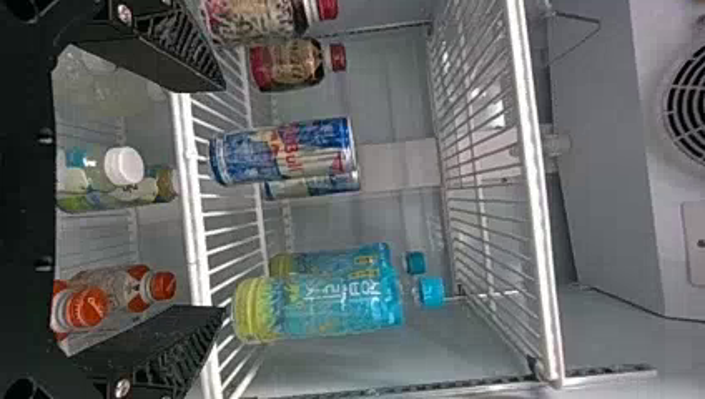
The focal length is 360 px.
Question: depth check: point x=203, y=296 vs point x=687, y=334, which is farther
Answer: point x=687, y=334

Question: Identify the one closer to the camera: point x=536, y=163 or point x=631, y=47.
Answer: point x=536, y=163

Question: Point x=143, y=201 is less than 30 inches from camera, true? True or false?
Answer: True.

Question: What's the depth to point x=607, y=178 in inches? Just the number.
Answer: 19.5

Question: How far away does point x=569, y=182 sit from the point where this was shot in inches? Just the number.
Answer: 23.0

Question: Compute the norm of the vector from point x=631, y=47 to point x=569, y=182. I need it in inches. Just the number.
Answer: 8.7

